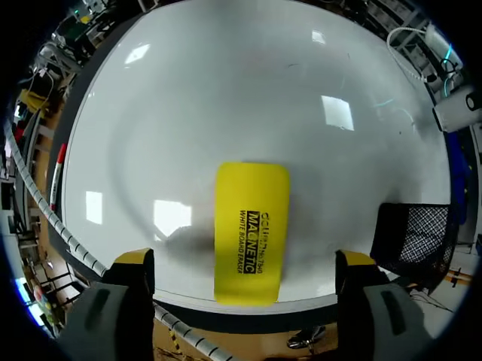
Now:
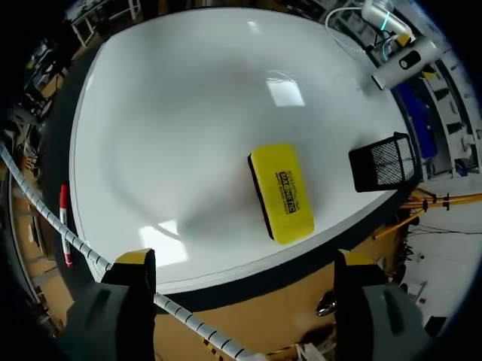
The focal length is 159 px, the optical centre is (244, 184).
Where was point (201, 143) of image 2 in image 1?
[173, 137]
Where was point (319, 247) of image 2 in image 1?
[284, 314]
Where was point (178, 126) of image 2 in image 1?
[159, 111]
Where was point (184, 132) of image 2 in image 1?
[161, 120]
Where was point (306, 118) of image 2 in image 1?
[335, 140]
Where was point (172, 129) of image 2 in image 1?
[153, 114]
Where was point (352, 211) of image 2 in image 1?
hidden
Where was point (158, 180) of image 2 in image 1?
[122, 167]
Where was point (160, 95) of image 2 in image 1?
[158, 74]
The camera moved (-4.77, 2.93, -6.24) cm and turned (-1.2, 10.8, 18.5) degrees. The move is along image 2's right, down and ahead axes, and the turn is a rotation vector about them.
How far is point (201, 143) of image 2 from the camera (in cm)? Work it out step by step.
Same point in image 1: (173, 137)
Lens distortion: too large to triangulate
Depth by eye ≈ 17.7 cm
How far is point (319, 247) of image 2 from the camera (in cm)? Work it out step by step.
Same point in image 1: (284, 314)
Lens distortion: too large to triangulate
Depth by eye ≈ 19.9 cm
